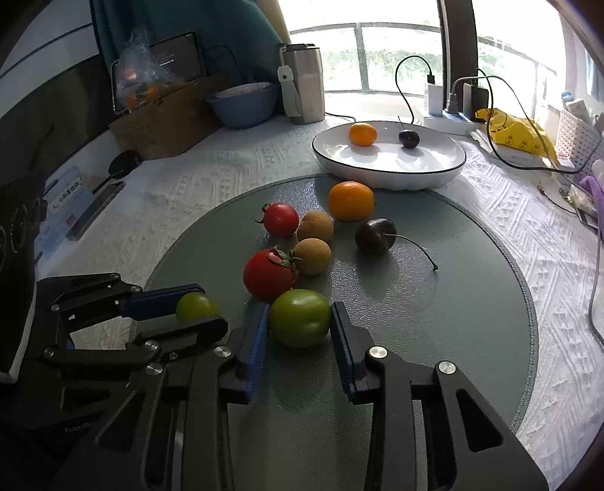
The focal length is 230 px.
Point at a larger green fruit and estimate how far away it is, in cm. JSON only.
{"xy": [298, 317], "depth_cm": 10.8}
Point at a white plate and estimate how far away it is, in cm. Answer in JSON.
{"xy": [384, 164], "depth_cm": 23.9}
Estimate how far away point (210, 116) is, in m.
0.444
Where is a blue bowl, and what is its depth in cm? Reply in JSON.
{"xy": [242, 106], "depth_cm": 38.6}
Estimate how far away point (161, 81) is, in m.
0.332
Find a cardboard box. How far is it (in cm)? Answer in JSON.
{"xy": [173, 123], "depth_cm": 36.0}
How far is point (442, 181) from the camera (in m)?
0.177
